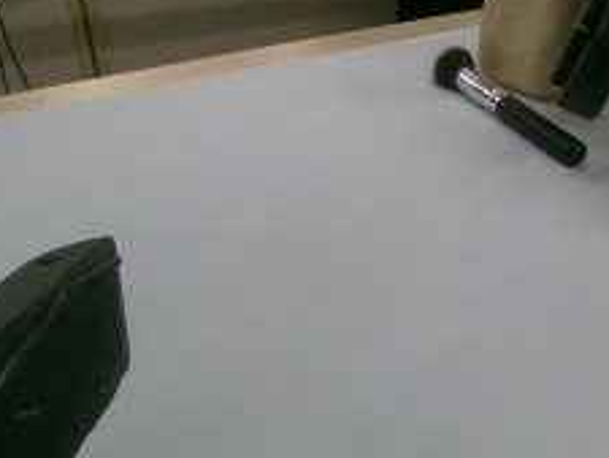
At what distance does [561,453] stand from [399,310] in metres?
0.084

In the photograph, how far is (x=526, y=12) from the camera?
16.22 inches

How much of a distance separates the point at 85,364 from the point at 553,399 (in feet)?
0.595

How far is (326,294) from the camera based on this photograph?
0.851 feet

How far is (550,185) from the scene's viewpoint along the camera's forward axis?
1.098ft

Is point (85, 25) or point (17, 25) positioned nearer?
point (17, 25)

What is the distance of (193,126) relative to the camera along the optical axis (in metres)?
0.397

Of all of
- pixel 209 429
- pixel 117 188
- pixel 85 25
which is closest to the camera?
pixel 209 429

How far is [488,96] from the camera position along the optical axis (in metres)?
0.412

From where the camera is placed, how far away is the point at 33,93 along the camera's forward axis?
49.7 centimetres

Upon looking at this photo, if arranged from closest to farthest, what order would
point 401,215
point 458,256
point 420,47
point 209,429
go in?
point 209,429 < point 458,256 < point 401,215 < point 420,47

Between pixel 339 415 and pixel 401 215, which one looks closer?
pixel 339 415

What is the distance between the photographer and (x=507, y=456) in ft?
0.629

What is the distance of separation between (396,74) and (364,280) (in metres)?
0.266

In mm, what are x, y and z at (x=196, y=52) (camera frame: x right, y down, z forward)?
(-301, -495, 1664)

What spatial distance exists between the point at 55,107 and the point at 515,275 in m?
0.334

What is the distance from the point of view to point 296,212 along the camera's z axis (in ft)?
1.023

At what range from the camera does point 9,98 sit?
0.491m

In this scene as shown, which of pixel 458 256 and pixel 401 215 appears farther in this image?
pixel 401 215

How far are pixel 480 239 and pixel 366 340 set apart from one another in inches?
3.67

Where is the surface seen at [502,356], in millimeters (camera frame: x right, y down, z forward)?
(78, 50, 228)

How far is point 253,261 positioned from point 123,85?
0.297 m

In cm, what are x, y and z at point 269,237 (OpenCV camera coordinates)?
(-1.7, 0.4, 29.4)
